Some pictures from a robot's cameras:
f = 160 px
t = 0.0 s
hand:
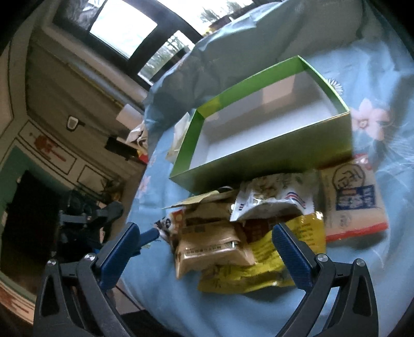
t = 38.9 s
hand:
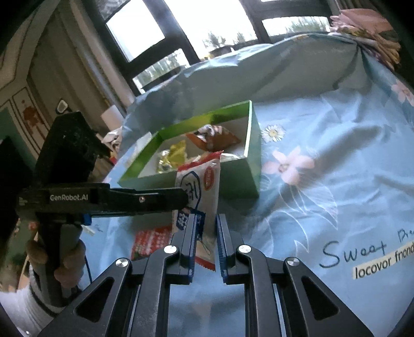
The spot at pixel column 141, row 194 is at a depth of 11.7 cm.
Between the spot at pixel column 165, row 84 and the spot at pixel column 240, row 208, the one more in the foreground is the spot at pixel column 240, row 208.
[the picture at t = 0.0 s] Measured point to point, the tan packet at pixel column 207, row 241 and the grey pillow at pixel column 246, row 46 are 54.8 cm apart.
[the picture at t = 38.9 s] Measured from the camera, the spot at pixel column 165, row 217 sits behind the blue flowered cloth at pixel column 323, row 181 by 9.1 cm.
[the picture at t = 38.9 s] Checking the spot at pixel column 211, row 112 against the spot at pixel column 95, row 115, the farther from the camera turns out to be the spot at pixel column 95, row 115.
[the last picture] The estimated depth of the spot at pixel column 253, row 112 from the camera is 27.1 cm.
